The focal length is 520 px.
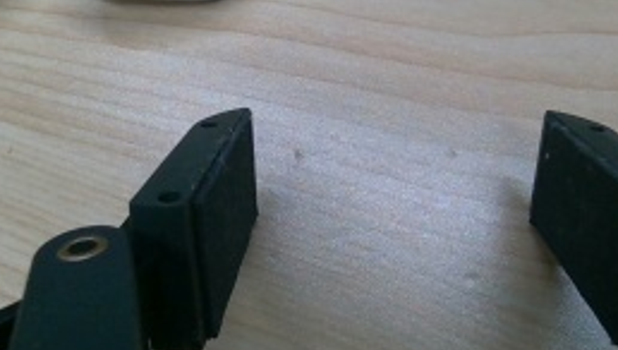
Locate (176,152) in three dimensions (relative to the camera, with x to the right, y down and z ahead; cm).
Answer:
(-2.0, -0.4, 8.0)

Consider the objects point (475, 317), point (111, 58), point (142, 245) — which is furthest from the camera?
point (111, 58)

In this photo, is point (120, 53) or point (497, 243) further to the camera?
point (120, 53)

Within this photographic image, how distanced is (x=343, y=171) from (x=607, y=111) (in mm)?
63

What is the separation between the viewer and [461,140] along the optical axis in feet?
0.374

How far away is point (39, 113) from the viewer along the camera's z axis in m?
0.124

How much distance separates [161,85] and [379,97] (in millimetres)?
52

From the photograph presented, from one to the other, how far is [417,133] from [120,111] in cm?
6.8

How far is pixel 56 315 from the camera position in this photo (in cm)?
5.6

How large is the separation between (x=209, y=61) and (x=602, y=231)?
9.3cm

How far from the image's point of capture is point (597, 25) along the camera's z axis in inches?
4.91

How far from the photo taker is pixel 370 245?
10.6 cm

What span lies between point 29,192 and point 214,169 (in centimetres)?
6.1

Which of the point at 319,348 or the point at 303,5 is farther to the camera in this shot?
the point at 303,5

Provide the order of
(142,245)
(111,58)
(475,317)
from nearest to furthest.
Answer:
1. (142,245)
2. (475,317)
3. (111,58)

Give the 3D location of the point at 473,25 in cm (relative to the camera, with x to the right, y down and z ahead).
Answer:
(4.2, -3.8, 12.7)

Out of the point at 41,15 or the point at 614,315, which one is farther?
the point at 41,15

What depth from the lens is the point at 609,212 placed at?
7.0 cm

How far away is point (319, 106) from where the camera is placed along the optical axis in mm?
120

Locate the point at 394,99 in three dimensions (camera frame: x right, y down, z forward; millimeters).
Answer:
(20, -18, 119)

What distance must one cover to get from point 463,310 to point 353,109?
0.049 metres

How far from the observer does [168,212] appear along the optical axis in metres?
0.067

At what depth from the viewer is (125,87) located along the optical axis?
0.412 feet
